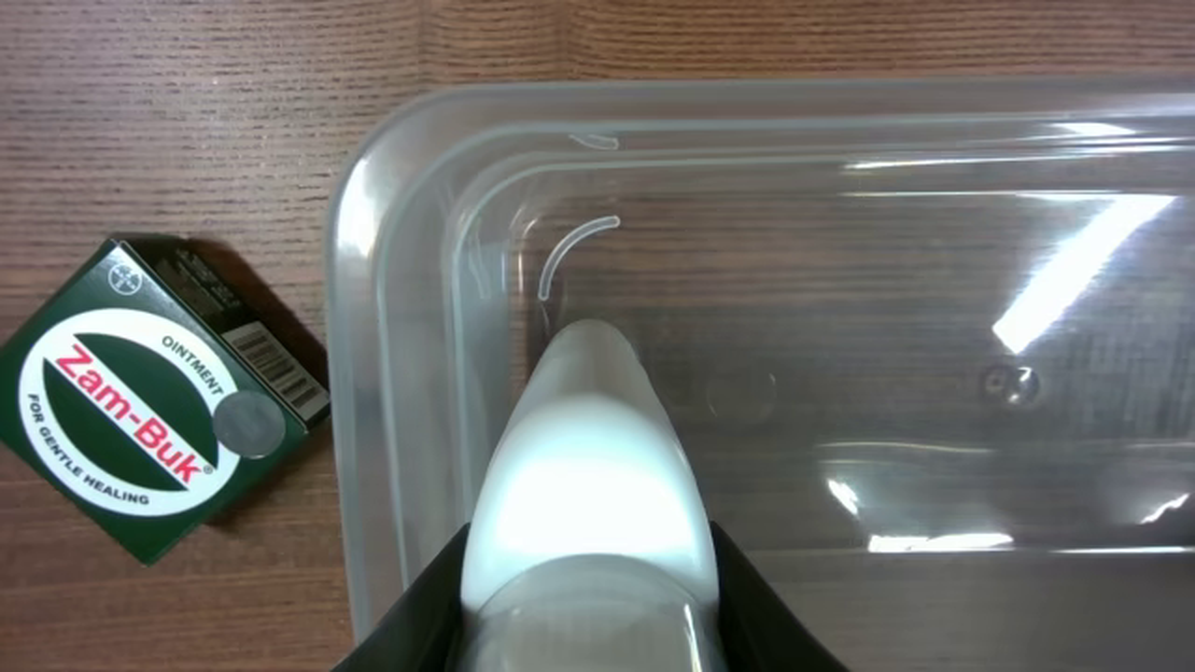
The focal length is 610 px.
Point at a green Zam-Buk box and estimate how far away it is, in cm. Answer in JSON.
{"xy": [159, 396], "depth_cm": 15.2}
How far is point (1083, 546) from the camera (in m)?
0.192
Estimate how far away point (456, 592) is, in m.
0.071
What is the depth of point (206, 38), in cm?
15.9
